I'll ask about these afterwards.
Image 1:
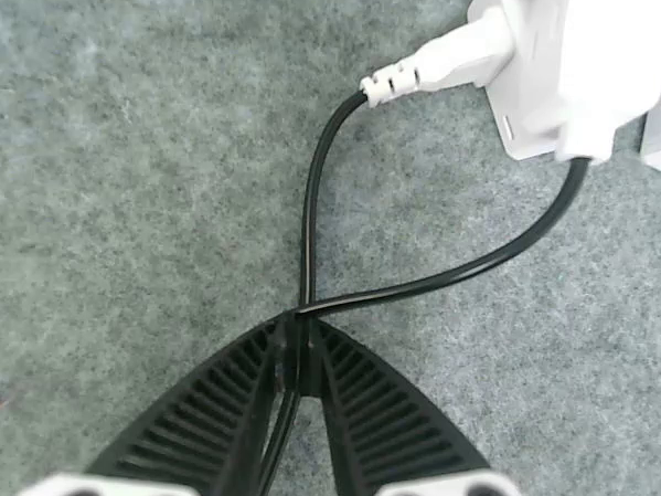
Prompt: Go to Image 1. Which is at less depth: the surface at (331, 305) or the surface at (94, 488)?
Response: Should be the surface at (94, 488).

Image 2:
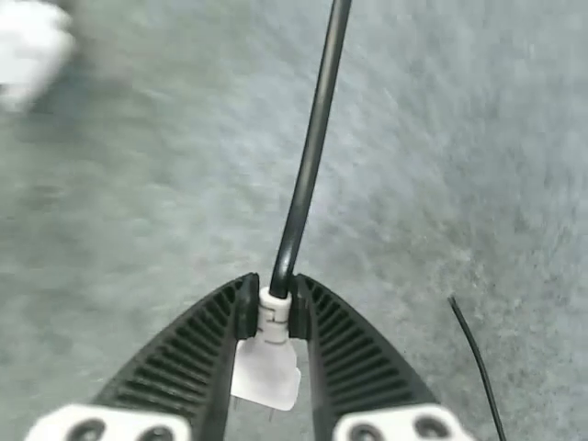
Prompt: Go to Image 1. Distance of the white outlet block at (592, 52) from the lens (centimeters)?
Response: Roughly 10.0cm.

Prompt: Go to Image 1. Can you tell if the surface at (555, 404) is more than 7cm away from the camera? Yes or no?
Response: Yes.

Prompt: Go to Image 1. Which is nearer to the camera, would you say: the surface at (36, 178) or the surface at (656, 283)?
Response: The surface at (36, 178) is the nearer one.

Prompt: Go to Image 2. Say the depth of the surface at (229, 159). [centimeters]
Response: Maybe 23.8cm.

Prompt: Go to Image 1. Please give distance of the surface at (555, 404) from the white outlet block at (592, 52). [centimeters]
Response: It's about 9.9cm.

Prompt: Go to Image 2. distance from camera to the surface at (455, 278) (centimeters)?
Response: It's roughly 26.3cm from the lens.

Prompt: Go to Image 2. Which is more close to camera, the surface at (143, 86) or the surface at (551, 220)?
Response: The surface at (143, 86), it seems.

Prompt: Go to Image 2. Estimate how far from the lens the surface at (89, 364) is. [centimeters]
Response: It's about 23.4cm away.

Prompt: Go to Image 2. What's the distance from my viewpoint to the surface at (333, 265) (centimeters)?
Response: Around 25.1cm.

